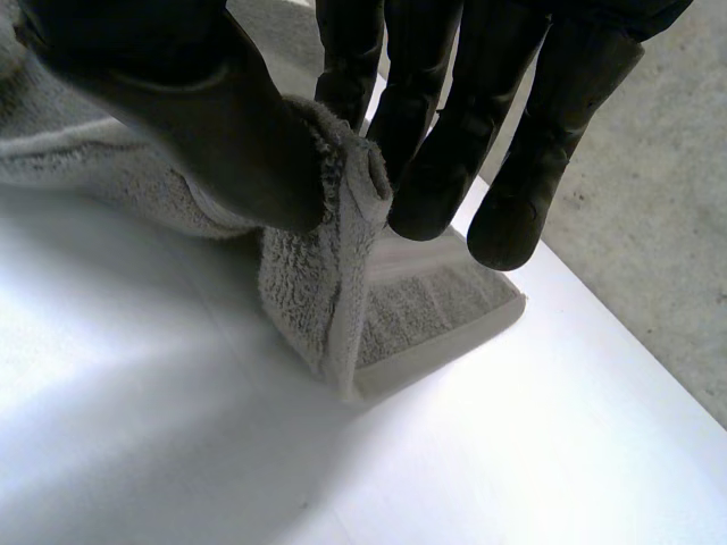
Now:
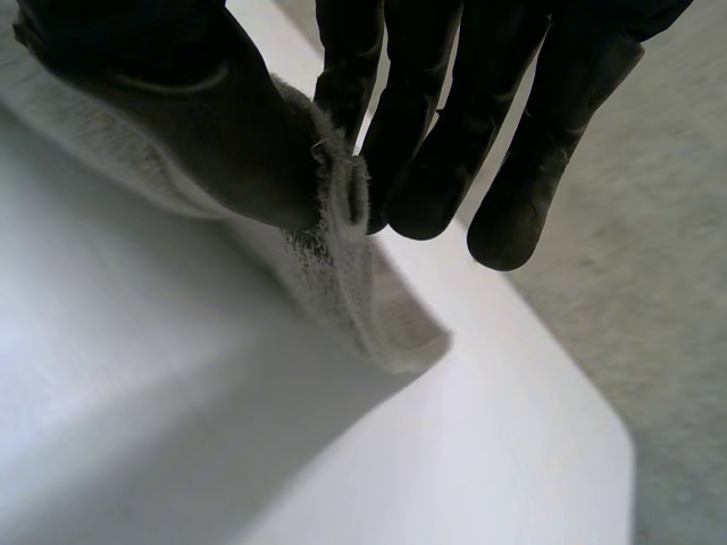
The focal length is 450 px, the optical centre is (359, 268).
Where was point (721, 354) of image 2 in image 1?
out of view
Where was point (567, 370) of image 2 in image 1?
[711, 429]
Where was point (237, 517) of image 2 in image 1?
out of view
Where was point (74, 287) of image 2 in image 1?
[166, 329]
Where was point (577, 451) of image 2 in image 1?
out of view
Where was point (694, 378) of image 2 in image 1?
out of view
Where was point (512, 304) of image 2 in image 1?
[633, 348]
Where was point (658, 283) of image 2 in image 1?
out of view
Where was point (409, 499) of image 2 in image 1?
out of view
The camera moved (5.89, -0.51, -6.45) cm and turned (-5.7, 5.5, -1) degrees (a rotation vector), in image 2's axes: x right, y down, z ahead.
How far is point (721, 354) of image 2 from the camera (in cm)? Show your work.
Match in image 1: out of view, so can't triangulate
Depth ~ 57.2 cm
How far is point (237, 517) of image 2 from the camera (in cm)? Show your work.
Match in image 1: out of view, so can't triangulate
Depth ~ 23.2 cm
